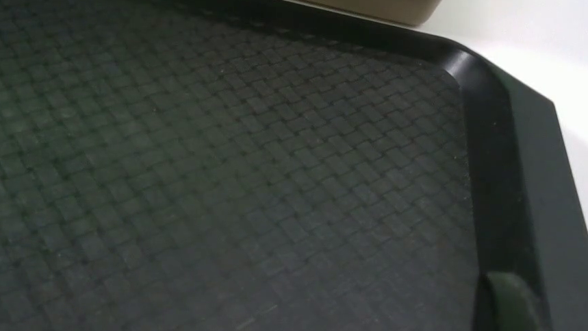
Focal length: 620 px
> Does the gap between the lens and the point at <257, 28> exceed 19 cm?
yes
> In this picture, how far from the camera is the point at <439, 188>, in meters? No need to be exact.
~0.28 m
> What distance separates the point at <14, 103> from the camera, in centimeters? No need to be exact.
~27 cm
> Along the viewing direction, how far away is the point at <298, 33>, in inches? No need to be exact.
~14 in
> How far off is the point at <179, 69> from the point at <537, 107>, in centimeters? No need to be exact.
~18 cm
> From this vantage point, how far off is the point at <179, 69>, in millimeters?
~308 mm
